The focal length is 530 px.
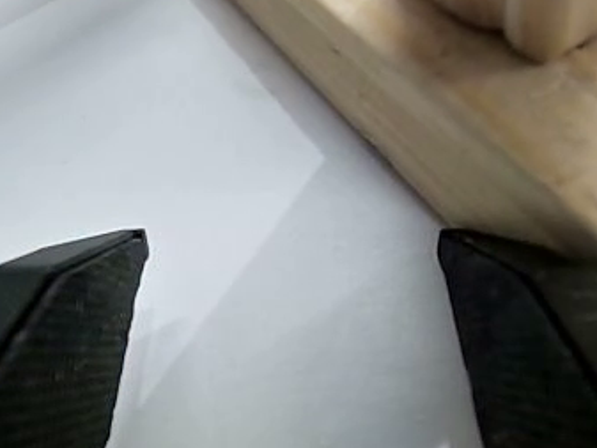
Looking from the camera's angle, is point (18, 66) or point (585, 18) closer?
point (585, 18)

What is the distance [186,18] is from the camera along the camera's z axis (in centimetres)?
16.8

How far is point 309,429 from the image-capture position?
0.304 ft

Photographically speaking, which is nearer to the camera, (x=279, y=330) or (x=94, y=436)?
(x=94, y=436)

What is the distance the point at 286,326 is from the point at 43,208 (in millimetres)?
74

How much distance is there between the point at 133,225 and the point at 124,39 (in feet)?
0.247

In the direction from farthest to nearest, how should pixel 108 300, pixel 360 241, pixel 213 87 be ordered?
1. pixel 213 87
2. pixel 360 241
3. pixel 108 300

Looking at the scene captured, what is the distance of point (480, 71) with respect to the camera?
0.085 meters

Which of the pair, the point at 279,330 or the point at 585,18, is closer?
the point at 585,18

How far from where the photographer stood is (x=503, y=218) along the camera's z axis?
0.086 meters

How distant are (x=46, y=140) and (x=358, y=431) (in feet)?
0.377

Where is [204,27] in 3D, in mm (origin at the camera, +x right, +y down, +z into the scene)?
(-29, -61, 164)

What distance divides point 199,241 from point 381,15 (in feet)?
0.198

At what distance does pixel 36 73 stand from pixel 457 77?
138 mm

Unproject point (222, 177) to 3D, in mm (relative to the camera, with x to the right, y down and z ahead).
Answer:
(-18, -11, 127)

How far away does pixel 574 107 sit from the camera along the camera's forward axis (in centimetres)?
7.8

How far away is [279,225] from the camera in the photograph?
0.116 metres

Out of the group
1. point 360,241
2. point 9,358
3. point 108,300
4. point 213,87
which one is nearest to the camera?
point 9,358

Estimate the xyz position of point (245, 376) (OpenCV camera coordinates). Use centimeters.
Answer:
(-1.0, 2.8, 10.0)

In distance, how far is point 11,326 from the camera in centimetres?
6.1

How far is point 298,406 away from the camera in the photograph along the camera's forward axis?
95 millimetres

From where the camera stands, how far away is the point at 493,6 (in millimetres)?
81

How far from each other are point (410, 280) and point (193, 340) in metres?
0.044
